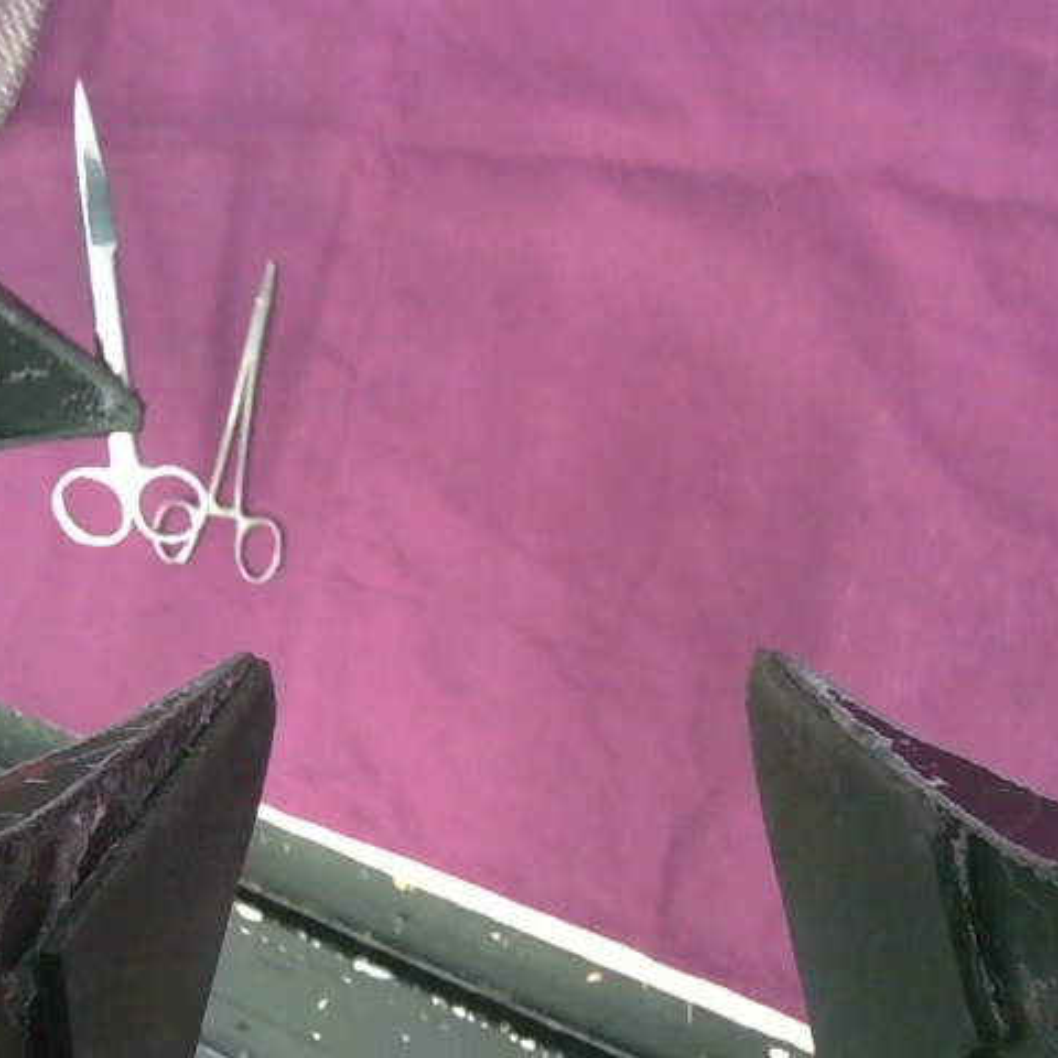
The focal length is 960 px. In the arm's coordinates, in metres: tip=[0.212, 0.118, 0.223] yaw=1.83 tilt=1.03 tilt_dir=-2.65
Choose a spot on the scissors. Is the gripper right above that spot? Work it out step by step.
Scissors: pixel (122, 474)
Where the gripper would land: (721, 656)
Offset right in the picture ~ -0.225 m
Offset up in the picture ~ 0.069 m
Picture right, in the arm's axes = (cos(yaw), sin(yaw)) = (cos(1.83), sin(1.83)) = (-0.256, 0.967)
Picture up, in the arm's axes = (-sin(yaw), cos(yaw)) = (-0.967, -0.256)
Move = offset right * picture right + offset up * picture up = -0.225 * (-0.256, 0.967) + 0.069 * (-0.967, -0.256) = (-0.009, -0.235) m
New position = tip + move = (0.212, 0.118) + (-0.009, -0.235) = (0.203, -0.117) m
Length of the move = sqrt((-0.009)**2 + (-0.235)**2) = 0.235 m
Lined up (within 0.02 m)? 0.235 >= 0.02, so no
